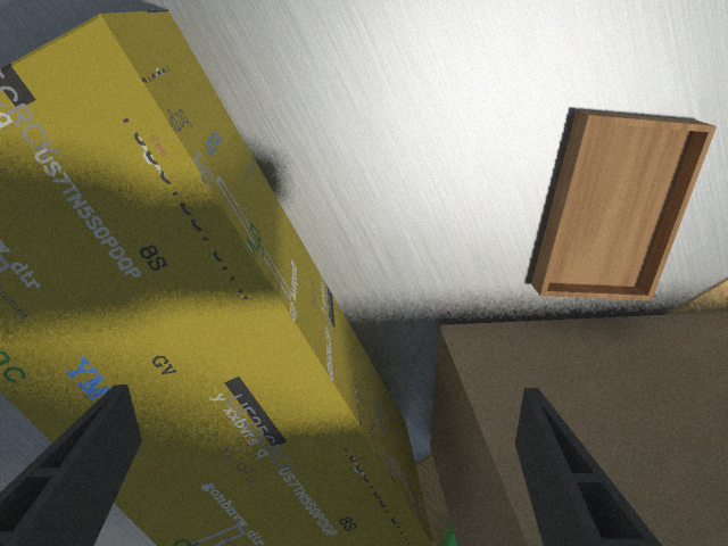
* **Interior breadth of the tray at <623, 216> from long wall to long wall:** 0.051 meters
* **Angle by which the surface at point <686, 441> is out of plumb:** 0°
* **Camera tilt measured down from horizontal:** 63°
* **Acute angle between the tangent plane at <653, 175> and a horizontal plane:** 0°
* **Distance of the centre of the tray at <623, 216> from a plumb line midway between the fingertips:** 0.135 meters
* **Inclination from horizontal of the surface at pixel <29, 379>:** 0°
